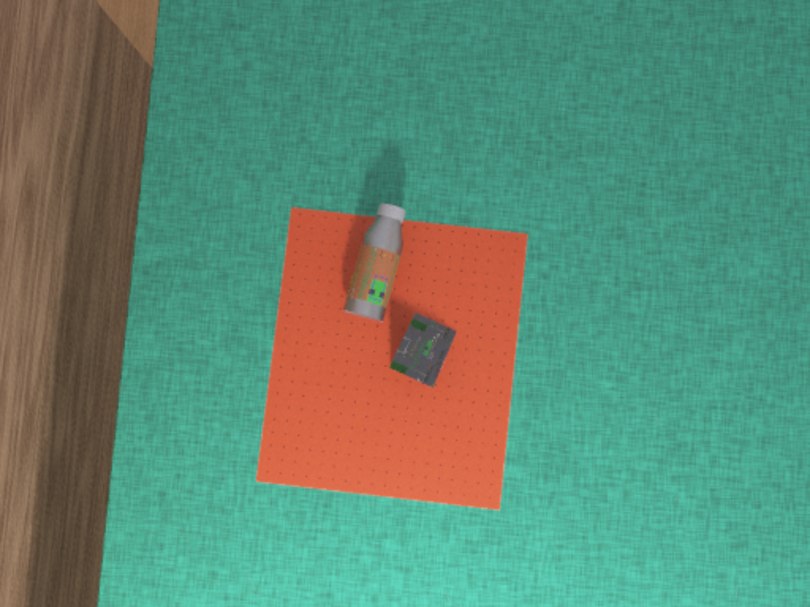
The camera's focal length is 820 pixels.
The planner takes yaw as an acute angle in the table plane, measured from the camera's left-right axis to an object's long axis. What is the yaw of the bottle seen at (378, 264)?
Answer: approximately 75°
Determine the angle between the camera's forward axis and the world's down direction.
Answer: approximately 5°
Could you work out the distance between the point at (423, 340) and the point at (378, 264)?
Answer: approximately 3.8 in
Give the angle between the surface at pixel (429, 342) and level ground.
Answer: approximately 35°
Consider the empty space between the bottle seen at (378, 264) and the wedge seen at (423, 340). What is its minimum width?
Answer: approximately 1.1 in
